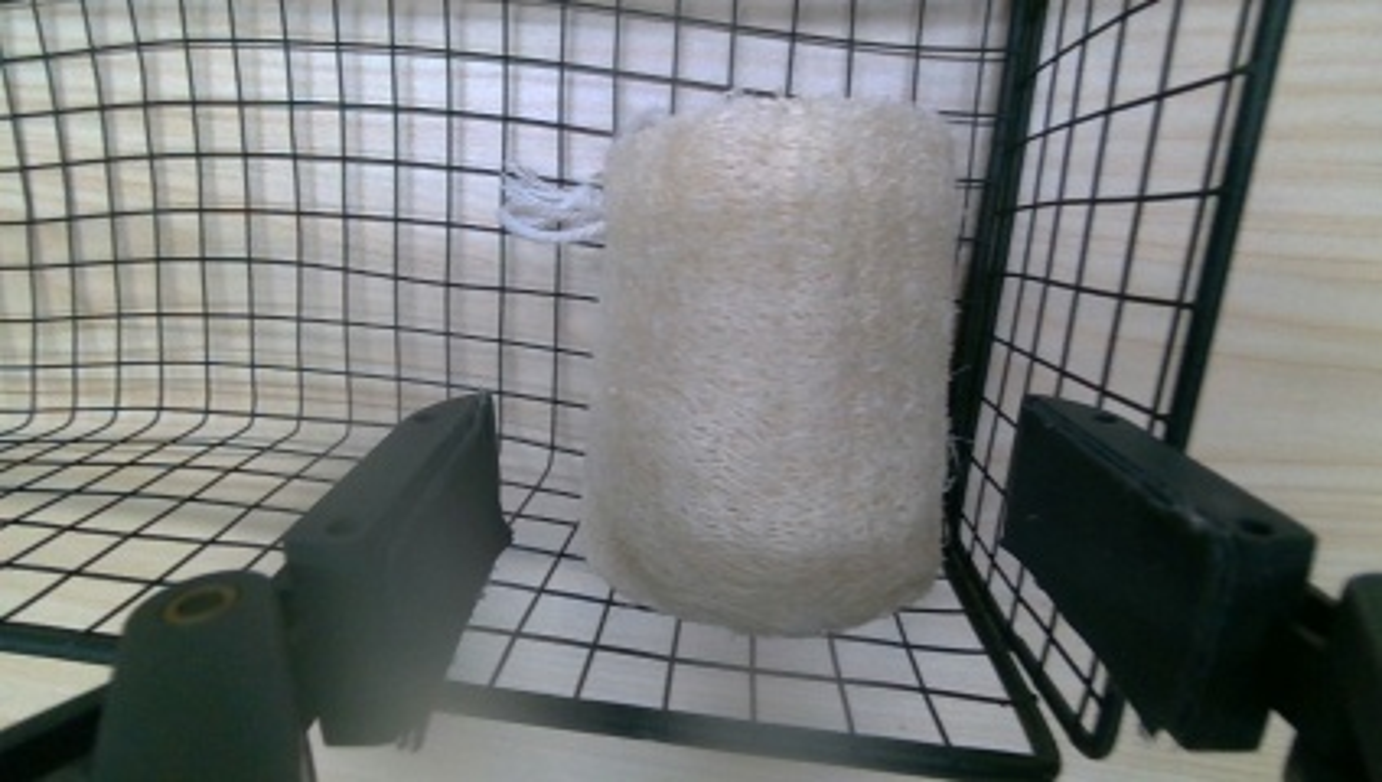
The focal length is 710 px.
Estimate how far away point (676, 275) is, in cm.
10.4
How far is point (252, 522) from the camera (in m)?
0.192
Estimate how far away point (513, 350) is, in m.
0.173
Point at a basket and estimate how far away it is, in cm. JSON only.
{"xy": [272, 285], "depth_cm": 17.7}
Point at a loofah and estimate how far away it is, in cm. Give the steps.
Pixel: (764, 457)
Endpoints: (755, 629), (789, 102)
Apparent size = √((789 - 755)² + (629 - 102)²) = 528 px
Actual size ≈ 7.7 cm
Distance from the camera = focal length × actual size / apparent size = 710 × 7.7 / 528 = 10.4 cm
